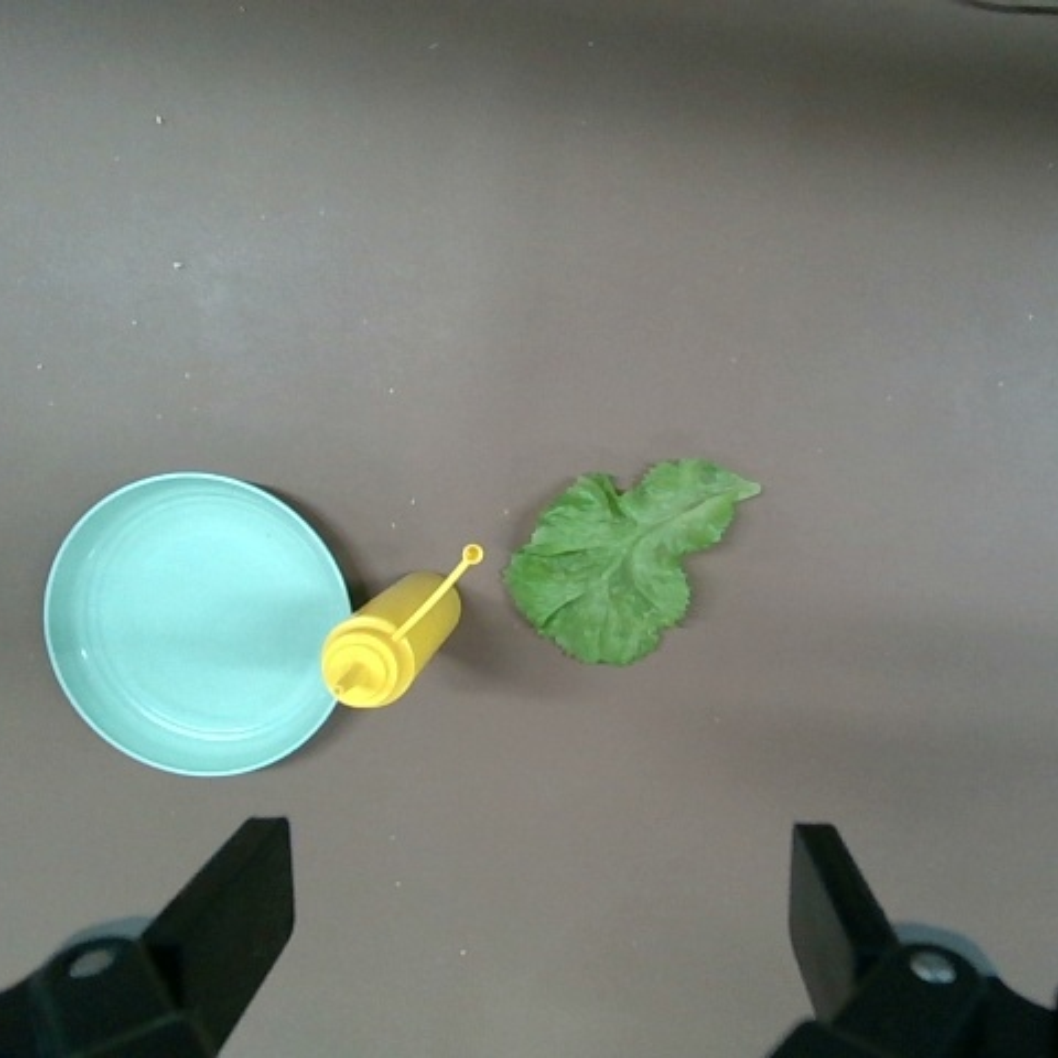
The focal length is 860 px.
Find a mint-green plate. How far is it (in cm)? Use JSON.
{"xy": [195, 596], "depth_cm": 55.9}
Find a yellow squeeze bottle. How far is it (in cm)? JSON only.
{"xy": [375, 649], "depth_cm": 41.6}
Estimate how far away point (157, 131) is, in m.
0.529
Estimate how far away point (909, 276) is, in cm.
53.9
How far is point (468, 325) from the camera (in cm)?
54.3
